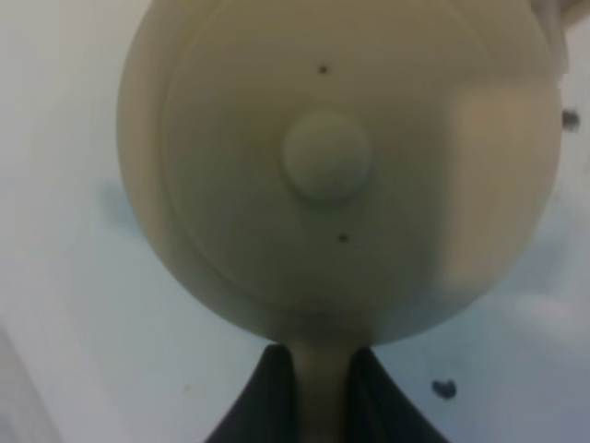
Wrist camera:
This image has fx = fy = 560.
pixel (76, 150) depth value: 28.5 cm
est. distance pixel (171, 425) to pixel (58, 171): 15.9 cm
camera depth of pixel (3, 181): 30.5 cm
